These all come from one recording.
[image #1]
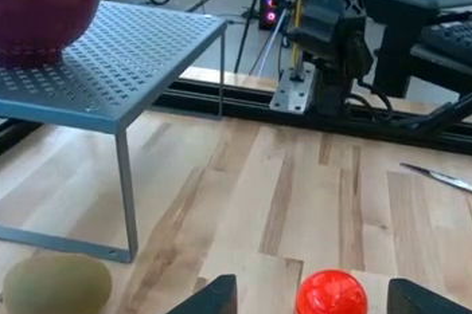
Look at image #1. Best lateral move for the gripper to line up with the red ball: right.
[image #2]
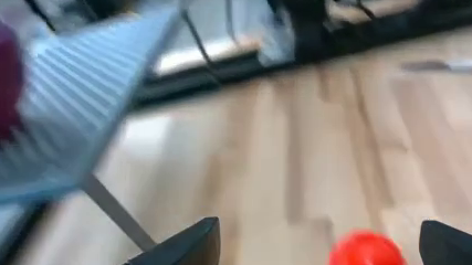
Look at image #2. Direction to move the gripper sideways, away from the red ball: left.
